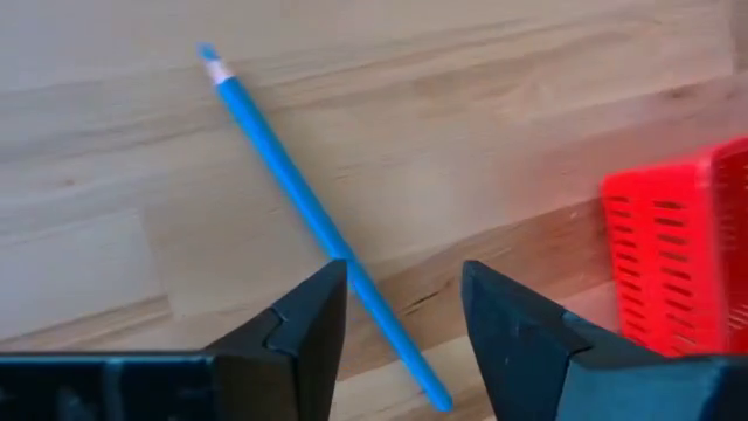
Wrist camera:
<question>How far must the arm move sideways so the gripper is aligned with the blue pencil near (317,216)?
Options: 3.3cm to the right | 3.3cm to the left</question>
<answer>3.3cm to the left</answer>
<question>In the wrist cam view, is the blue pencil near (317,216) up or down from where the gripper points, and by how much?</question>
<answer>0.5cm up</answer>
